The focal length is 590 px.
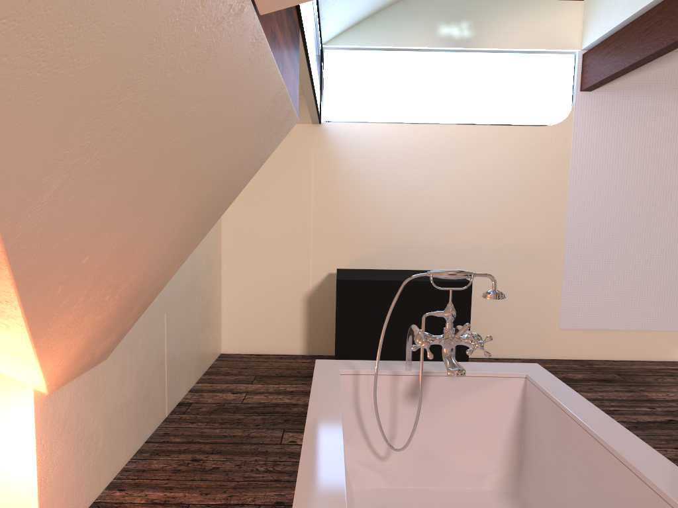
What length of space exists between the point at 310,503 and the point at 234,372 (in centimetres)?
338

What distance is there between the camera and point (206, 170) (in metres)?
1.64

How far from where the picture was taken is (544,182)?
478 cm

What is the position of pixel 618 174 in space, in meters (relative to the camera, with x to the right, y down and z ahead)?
(2.27, -0.83, 4.77)

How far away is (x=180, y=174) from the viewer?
1.46 meters

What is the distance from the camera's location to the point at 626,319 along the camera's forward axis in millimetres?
4909

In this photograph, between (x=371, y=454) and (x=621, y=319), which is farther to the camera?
(x=621, y=319)

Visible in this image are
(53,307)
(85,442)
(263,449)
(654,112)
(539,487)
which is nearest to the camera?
(53,307)

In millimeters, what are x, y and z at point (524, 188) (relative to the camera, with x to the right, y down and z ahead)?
(1508, -723, 4782)

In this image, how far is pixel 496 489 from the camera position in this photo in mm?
1925

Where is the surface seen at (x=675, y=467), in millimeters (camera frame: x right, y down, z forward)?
(712, 403, 1244)

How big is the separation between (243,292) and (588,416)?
3634 mm

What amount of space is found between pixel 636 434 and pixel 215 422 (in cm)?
235

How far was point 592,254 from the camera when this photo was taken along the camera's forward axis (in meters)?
4.84

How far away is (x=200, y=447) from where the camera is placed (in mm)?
2966

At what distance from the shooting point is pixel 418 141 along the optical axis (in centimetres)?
475

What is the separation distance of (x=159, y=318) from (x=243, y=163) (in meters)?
1.48

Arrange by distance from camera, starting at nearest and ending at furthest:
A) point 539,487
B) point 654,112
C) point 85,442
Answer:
point 539,487
point 85,442
point 654,112

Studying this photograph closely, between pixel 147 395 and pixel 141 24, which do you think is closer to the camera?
pixel 141 24

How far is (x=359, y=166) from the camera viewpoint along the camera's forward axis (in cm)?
477

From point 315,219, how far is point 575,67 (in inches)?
95.4

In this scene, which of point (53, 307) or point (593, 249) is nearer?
point (53, 307)

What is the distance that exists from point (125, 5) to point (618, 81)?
15.9 ft
